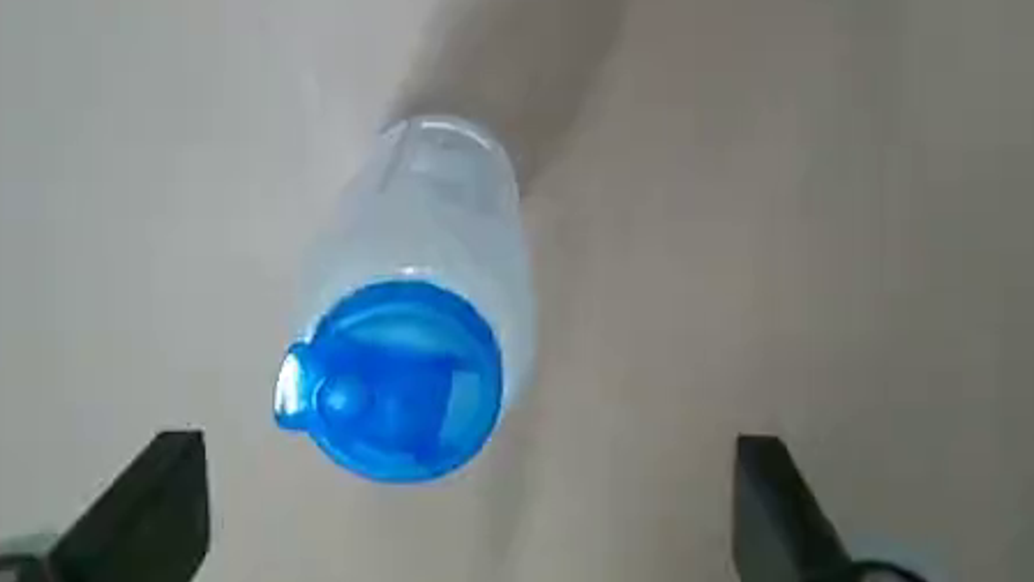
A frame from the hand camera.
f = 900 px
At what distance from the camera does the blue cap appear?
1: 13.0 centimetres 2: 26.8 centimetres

2: 26.8 centimetres

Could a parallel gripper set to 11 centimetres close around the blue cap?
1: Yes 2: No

1: Yes

